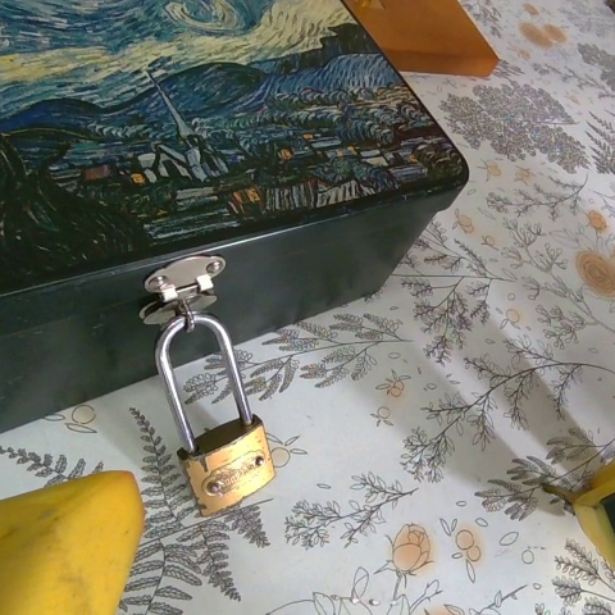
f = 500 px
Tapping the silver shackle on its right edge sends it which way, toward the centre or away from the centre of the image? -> away from the centre
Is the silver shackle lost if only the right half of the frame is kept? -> yes
